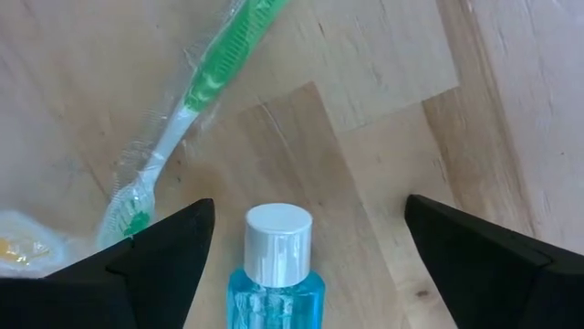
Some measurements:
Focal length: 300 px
If I want the fingers aimed exactly at the green toothbrush, how do I shift them without going forward?
Answer: 7.0 cm left / 0.1 cm down.
In this image, is the blue bottle less than 1 cm from the tips of the fingers? Reply YES or NO.
Answer: NO.
Q: lateral offset of the white cap near (x=278, y=229) from the end effector's fingertips.
Answer: 1.4 cm left.
